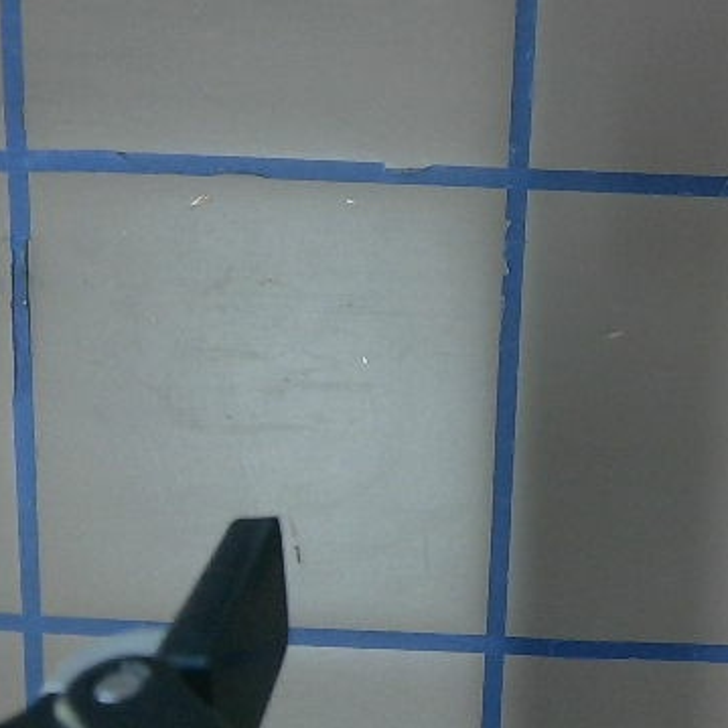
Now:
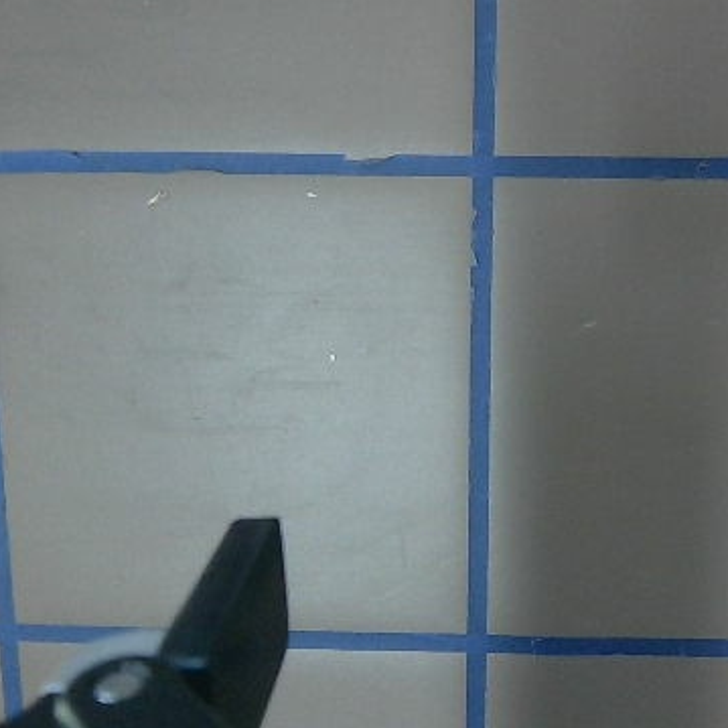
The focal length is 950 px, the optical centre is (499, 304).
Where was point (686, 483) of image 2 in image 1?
[703, 491]
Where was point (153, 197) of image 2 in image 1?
[196, 199]
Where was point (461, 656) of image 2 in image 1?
[479, 656]
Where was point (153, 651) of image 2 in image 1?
on the gripper
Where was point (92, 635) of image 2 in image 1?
[112, 629]
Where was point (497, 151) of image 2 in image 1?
[532, 164]
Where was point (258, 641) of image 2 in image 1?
on the gripper
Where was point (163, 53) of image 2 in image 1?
[211, 61]
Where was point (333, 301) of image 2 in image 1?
[367, 305]
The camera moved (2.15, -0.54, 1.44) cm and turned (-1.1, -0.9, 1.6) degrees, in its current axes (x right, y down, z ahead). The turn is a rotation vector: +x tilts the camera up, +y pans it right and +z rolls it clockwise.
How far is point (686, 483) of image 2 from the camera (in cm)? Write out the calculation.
In image 1: (703, 491)
Lens distortion: small
Corrected for the turn = (703, 491) rotated by (1.1, 0.9, -1.6) degrees = (723, 467)
Disparity in x = 723 - 686 = 37 px
Pixels from centre = 723 - 499 = 224 px
Depth = (focal length * move right - pixels from centre * move ahead) / disparity = (950 * 2.15 - 224 * 1.44) / 37 = (2042.5 - 322.56) / 37 = 1719.94 / 37 = 46.5 cm
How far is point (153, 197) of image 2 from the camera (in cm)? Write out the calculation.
In image 1: (196, 199)
Lens distortion: small
Corrected for the turn = (196, 199) rotated by (1.1, 0.9, -1.6) degrees = (209, 189)
Disparity in x = 209 - 153 = 56 px
Pixels from centre = 209 - 499 = -290 px
Depth = (focal length * move right - pixels from centre * move ahead) / disparity = (950 * 2.15 - (-290) * 1.44) / 56 = (2042.5 - (-417.6)) / 56 = 2460.1 / 56 = 43.9 cm
